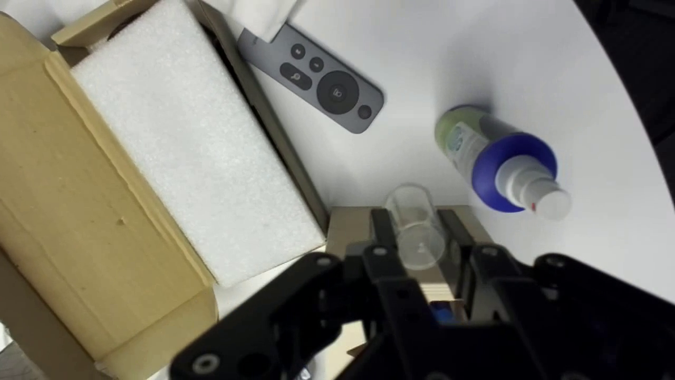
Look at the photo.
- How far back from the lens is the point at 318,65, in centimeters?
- 34.6 centimeters
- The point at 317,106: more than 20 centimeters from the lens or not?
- yep
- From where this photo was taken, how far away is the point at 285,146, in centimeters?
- 36.5 centimeters
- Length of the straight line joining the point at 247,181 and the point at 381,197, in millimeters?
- 136 millimeters
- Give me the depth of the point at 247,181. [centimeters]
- 33.5 centimeters
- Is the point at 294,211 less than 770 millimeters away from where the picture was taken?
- yep
